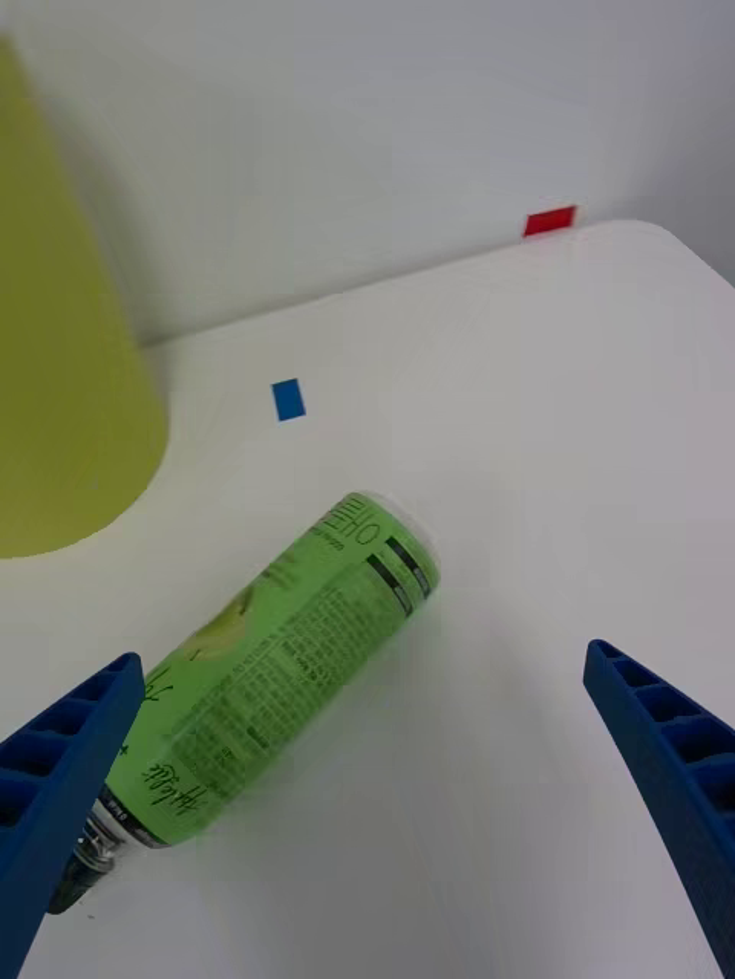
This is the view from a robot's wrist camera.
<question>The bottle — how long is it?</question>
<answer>185 mm</answer>
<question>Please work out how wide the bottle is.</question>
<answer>60 mm</answer>
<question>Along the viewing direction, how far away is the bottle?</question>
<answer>244 mm</answer>
